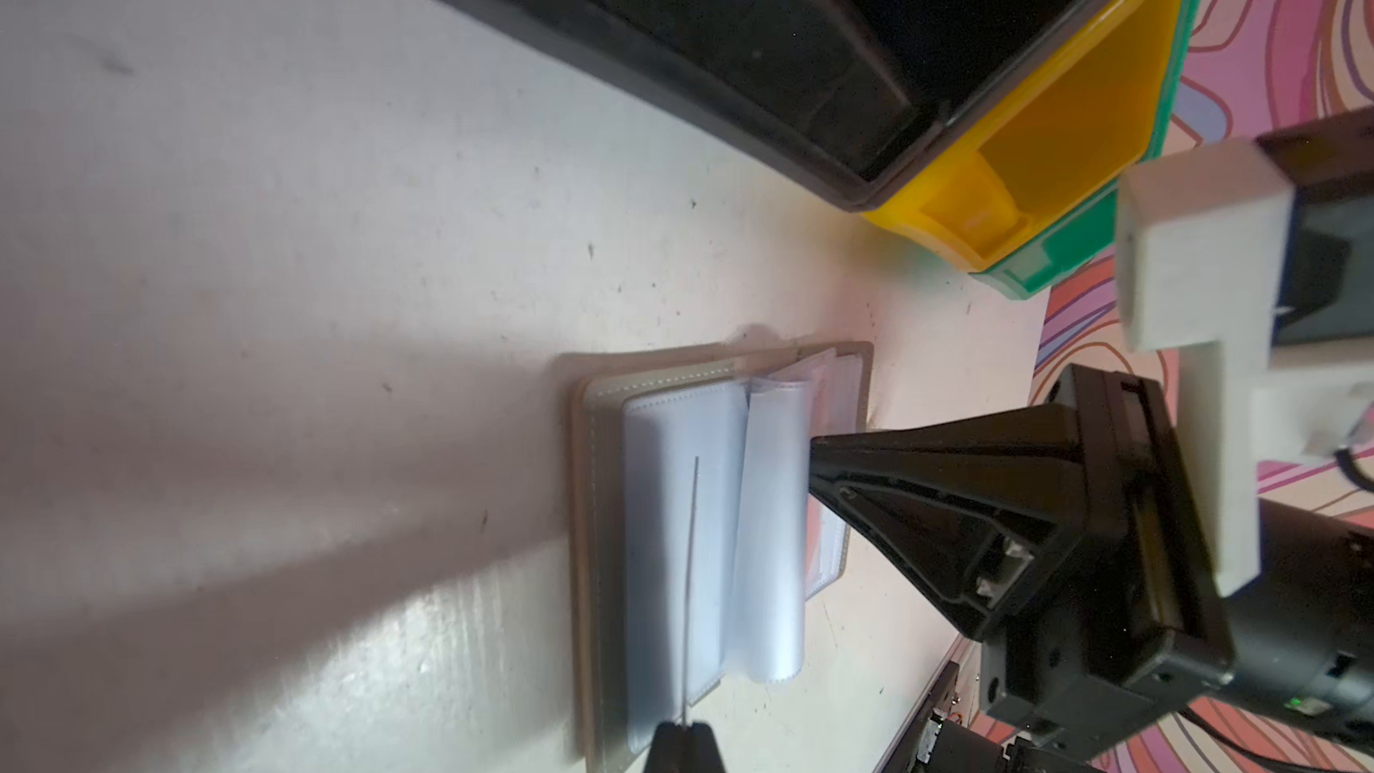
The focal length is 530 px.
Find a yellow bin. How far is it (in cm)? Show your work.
Pixel: (1091, 141)
Opposite edges: (931, 248), (1173, 38)
Apparent size = sqrt((1173 - 931)^2 + (248 - 38)^2) = 320 px
Real size ≈ 11.2 cm
Distance = focal length * real size / apparent size = 530 * 11.2 / 320 = 18.6 cm
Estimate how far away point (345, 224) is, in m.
0.078
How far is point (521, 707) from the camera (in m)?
0.128
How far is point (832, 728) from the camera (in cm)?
31.2
